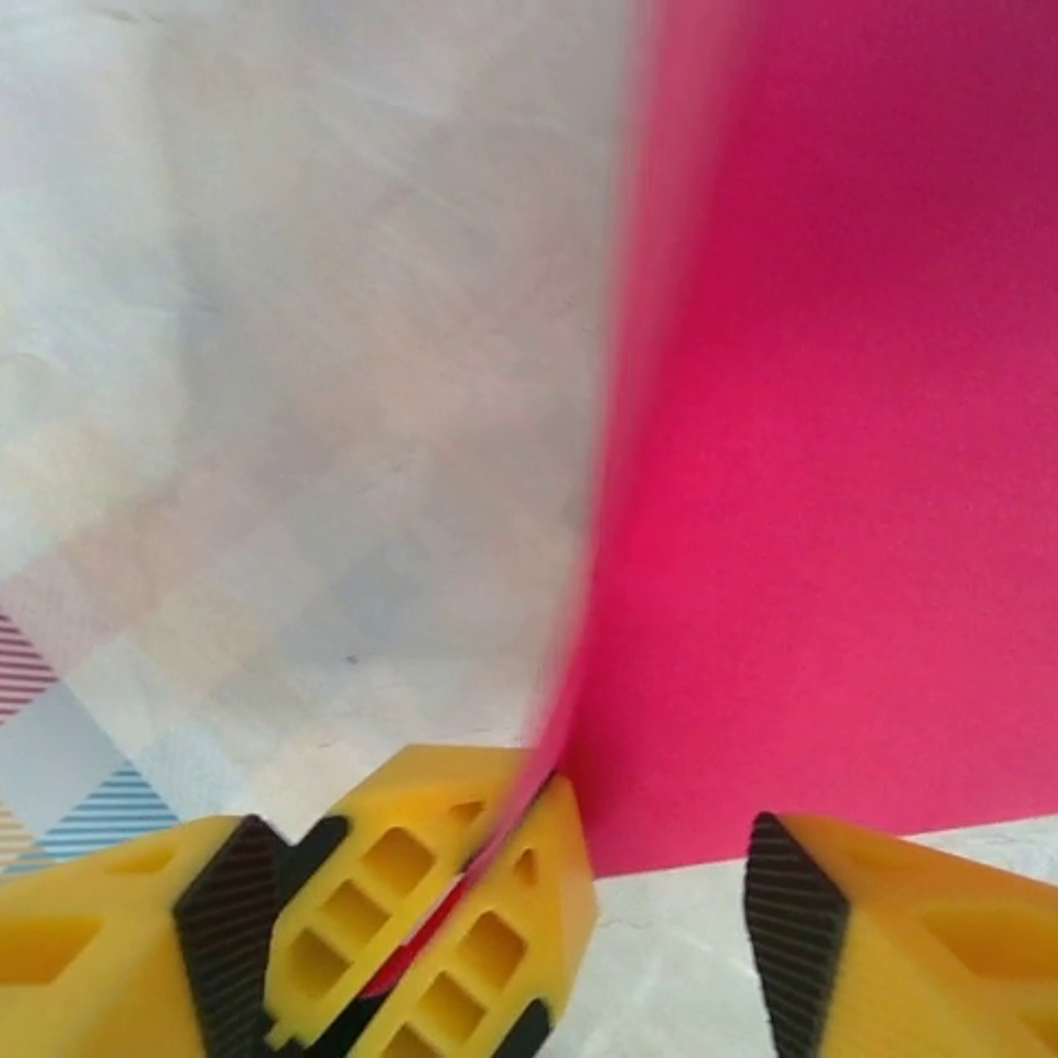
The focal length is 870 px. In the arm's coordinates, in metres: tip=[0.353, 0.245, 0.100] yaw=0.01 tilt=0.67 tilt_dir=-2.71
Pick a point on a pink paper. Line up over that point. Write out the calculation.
Pink paper: pixel (898, 596)
Where the gripper would land: (798, 475)
Gap right in the image ≈ 0.021 m
Gap up in the image ≈ -0.018 m
Image right, in the arm's axes = (cos(yaw), sin(yaw)) = (cos(0.01), sin(0.01)) = (1.000, 0.010)
Image up, in the arm's axes = (-sin(yaw), cos(yaw)) = (-0.010, 1.000)
Move = gap right · image right + gap up · image up = 0.021 · (1.000, 0.010) + (-0.018) · (-0.010, 1.000) = (0.021, -0.018) m
Target = tip + move = (0.353, 0.245) + (0.021, -0.018) = (0.374, 0.227) m
Length of the move = √(0.021² + (-0.018)²) = 0.028 m
Lined up already (within 0.02 m)? 0.028 ≥ 0.02, so no
